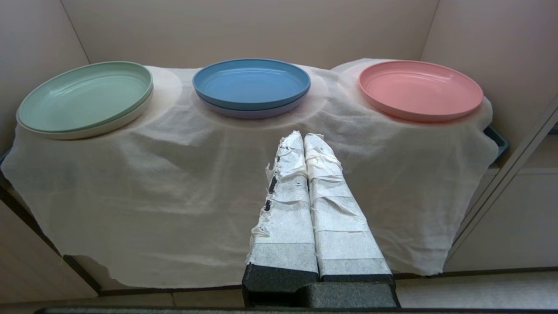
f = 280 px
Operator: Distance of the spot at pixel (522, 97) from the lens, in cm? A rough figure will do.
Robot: It's roughly 42 cm from the lens.
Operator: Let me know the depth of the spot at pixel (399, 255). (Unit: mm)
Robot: Around 516 mm.
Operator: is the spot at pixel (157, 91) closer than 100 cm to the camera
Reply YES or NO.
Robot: YES
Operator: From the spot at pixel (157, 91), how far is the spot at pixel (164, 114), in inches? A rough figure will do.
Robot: Somewhere around 3 in.
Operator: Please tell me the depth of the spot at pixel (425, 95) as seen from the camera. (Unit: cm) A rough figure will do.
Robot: 49 cm from the camera.
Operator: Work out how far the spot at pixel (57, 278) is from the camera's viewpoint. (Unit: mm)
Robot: The camera is 614 mm from the spot at pixel (57, 278).
